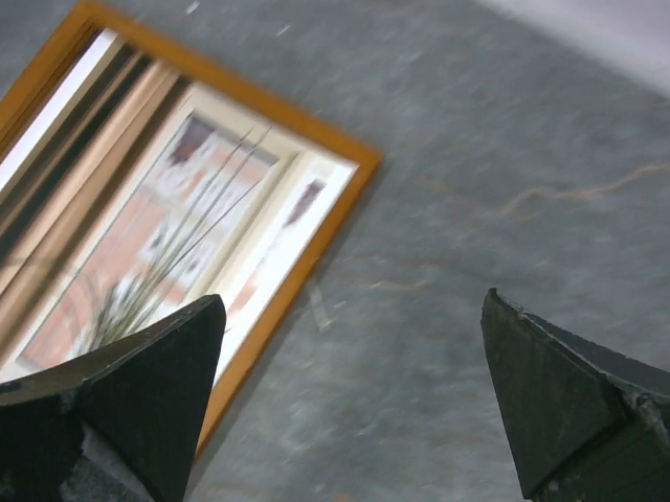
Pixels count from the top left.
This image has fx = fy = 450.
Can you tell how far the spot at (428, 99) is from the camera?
Approximately 405 millimetres.

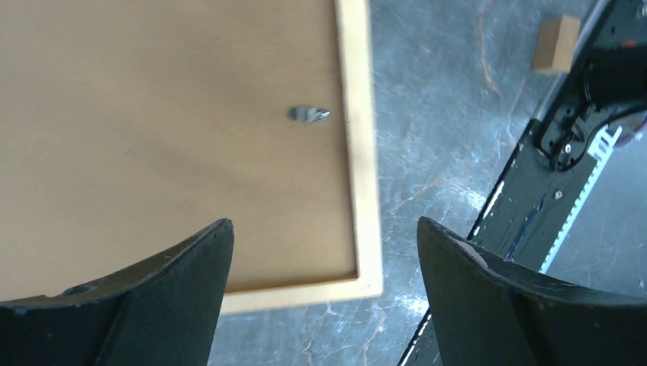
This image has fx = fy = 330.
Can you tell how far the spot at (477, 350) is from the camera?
Approximately 89 millimetres.

